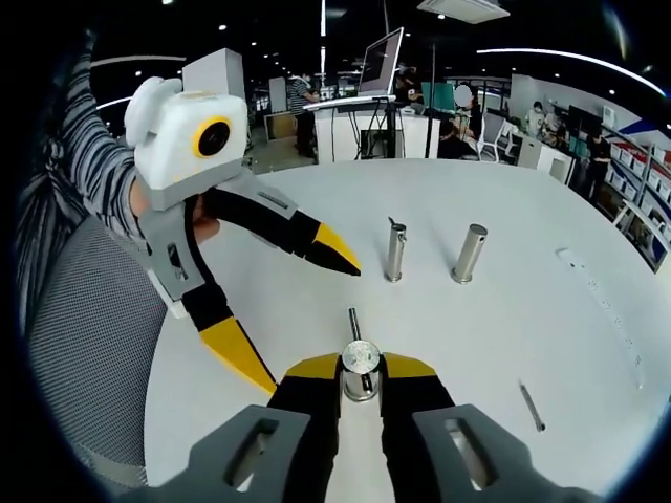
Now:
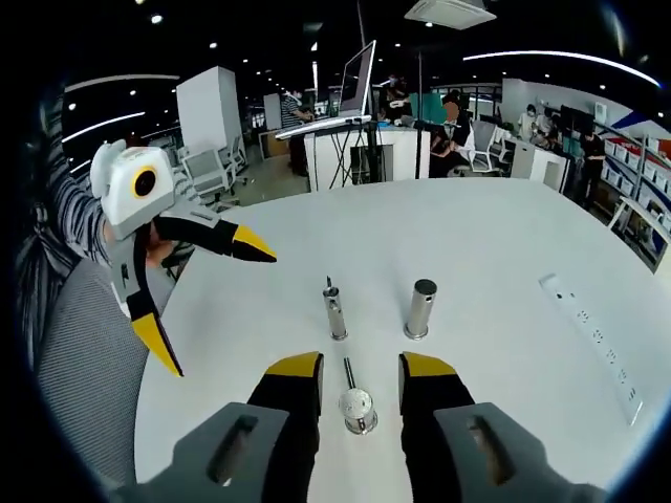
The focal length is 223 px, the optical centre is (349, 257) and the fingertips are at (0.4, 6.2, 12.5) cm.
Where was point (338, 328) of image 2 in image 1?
[395, 267]
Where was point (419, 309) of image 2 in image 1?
[471, 250]
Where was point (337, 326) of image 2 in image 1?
[396, 264]
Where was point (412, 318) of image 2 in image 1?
[461, 261]
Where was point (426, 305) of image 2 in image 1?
[478, 245]
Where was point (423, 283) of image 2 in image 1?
[475, 227]
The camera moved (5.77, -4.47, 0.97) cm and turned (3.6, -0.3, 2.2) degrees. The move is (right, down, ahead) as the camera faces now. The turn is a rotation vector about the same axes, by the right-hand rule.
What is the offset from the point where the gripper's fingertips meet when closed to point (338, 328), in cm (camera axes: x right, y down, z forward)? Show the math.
In image 1: (395, 267)
Lens distortion: small
With the camera's turn undone = (395, 267) rotated by (-3.6, 0.3, -2.2) degrees = (397, 279)
Disparity in x = 397 - 338 = 59 px
Pixels from centre = 397 - 349 = 48 px
Depth = (focal length × move right - pixels from centre × move ahead) / disparity = (223 × 5.77 - 48 × 0.97) / 59 = (1286.71 - 46.56) / 59 = 1240.15 / 59 = 21.0 cm
Right of the camera ≈ -1.1 cm
Down from the camera ≈ 7.0 cm
Offset = (right, down, depth) - fingertips = (-1.1, 7.0, 21.0) - (0.4, 6.2, 12.5) = (-1.5, 0.8, 8.5) cm
Is that point where the fingertips would close? no
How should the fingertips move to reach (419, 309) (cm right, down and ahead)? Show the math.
In image 1: (471, 250)
Lens distortion: too large to triangulate
Estimated depth ≈ 18.5 cm
Right of the camera ≈ 6.2 cm
Down from the camera ≈ 4.6 cm
Offset = (right, down, depth) - fingertips = (6.2, 4.6, 18.5) - (0.4, 6.2, 12.5) = (5.8, -1.6, 6.0) cm
Is that point where the fingertips would close? no
